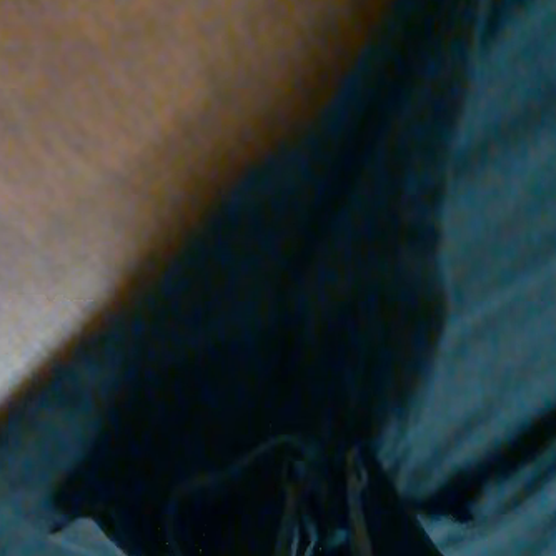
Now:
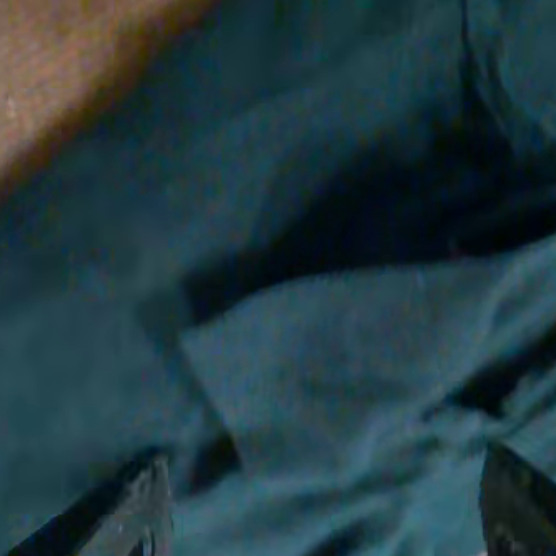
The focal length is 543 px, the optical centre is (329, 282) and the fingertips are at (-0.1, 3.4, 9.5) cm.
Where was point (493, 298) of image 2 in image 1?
[444, 431]
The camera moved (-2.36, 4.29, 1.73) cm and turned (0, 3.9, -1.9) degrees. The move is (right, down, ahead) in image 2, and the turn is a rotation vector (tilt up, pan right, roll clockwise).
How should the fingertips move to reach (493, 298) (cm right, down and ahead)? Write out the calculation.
Same point in image 1: (444, 431)
Lens distortion: small
Corrected for the turn = (444, 431) rotated by (0, -3.9, 1.9) degrees = (401, 432)
Disparity in y = 432 - 298 = 134 px
Pixels from centre = 432 - 282 = 150 px
Depth = (focal length * move down - pixels from centre * move ahead) / disparity = (543 * 4.29 - 150 * 1.73) / 134 = (2329.47 - 259.5) / 134 = 2069.97 / 134 = 15.4 cm
Right of the camera = (x - centre x) * depth / focal length = (493 - 329) * 15.4 / 543 = 4.7 cm
Down from the camera = (y - centre y) * depth / focal length = (298 - 282) * 15.4 / 543 = 0.5 cm
From the fingertips = (right, down, depth) - fingertips = (4.7, 0.5, 15.4) - (-0.1, 3.4, 9.5) = (4.8, -2.9, 5.9) cm
Between the fingers? no
